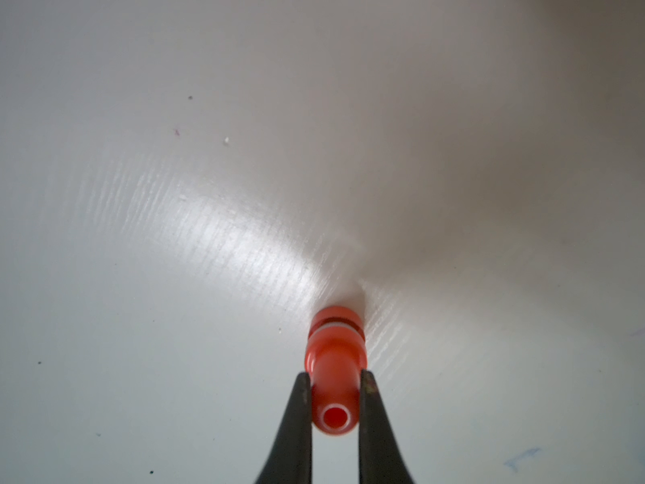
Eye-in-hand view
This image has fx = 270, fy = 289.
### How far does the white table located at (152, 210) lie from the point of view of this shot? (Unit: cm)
10.8 cm.

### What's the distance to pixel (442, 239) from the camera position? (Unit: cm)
11.2 cm.

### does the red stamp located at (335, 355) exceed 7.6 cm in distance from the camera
Yes.

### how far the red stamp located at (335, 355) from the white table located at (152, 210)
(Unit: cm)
8.7 cm.

